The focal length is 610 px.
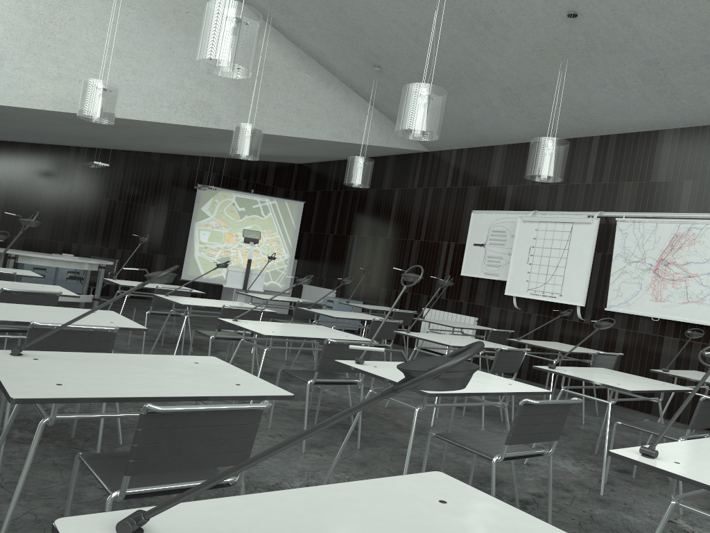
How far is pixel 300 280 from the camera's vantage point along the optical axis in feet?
14.3

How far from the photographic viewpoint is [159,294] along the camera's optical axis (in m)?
5.54

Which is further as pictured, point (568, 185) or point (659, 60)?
point (568, 185)

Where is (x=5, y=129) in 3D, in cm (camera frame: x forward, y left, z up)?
(853, 485, 190)

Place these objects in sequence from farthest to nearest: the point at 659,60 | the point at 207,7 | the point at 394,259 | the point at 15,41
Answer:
1. the point at 394,259
2. the point at 15,41
3. the point at 659,60
4. the point at 207,7

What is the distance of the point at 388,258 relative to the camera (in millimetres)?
10647

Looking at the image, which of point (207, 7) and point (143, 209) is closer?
point (207, 7)

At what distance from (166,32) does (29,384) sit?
6.67 meters

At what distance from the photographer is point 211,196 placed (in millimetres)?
11438

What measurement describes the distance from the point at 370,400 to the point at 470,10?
21.1 feet

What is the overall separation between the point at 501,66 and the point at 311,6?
7.99 ft

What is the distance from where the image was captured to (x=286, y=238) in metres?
11.8

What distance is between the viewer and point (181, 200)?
11884 millimetres

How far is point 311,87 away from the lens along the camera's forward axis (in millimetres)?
8796

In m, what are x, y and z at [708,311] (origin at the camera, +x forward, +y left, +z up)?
(6.41, -3.69, -0.47)

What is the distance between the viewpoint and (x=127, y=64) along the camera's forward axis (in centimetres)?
725

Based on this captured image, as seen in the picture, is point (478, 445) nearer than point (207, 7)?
Yes

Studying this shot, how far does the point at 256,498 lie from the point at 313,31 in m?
7.75

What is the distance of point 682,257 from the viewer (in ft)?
21.8

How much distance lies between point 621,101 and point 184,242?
8214mm

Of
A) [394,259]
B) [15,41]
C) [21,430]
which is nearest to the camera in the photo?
[21,430]

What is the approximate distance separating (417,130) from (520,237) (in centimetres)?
390

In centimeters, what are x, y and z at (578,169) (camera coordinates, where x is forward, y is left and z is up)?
(797, -290, 125)
